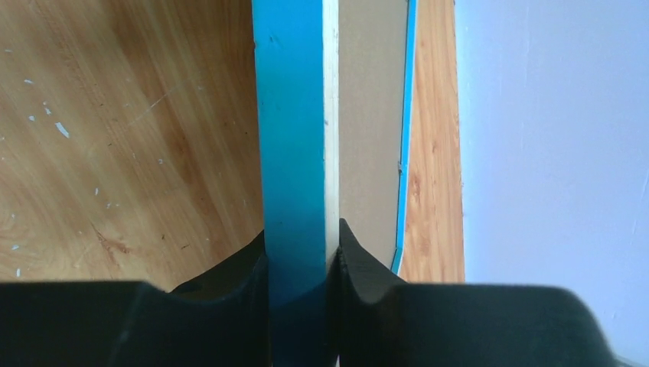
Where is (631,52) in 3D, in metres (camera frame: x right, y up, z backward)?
(0.369, 0.154, -0.390)

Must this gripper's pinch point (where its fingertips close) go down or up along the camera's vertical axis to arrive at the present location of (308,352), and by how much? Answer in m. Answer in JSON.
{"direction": "down", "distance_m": 0.034}

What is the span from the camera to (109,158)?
0.640 feet

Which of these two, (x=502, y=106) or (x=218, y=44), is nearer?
(x=218, y=44)

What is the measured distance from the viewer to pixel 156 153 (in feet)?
0.701

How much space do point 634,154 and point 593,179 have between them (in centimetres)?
5.6

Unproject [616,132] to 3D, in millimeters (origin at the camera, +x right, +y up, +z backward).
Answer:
(391, 65, -433)

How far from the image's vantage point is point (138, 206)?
0.693 feet

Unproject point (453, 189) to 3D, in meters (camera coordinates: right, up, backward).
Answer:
(0.230, -0.014, -0.574)

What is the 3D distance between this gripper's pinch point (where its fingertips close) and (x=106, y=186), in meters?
0.133

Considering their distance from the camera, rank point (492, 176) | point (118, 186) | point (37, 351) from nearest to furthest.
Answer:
point (37, 351) < point (118, 186) < point (492, 176)

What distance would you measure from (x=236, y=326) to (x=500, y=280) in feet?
2.393

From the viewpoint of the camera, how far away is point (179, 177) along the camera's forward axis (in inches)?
8.94

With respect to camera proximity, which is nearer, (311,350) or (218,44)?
(311,350)

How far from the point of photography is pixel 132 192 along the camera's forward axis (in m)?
0.207

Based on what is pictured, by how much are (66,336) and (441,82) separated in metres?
0.510

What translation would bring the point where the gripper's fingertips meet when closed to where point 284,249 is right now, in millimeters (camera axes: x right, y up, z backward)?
(-5, -1, 51)

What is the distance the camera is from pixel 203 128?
0.234 metres

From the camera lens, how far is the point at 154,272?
225 millimetres

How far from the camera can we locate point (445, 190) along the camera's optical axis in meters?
0.545

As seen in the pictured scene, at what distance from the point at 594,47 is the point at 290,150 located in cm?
50.0

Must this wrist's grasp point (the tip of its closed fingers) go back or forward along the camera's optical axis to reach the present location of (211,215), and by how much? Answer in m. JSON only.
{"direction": "forward", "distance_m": 0.100}

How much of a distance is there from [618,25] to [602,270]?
36.9cm

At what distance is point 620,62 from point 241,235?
0.489 m

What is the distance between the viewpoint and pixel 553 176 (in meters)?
0.509

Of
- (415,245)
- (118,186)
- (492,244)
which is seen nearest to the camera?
(118,186)

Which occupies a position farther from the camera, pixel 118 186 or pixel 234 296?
pixel 118 186
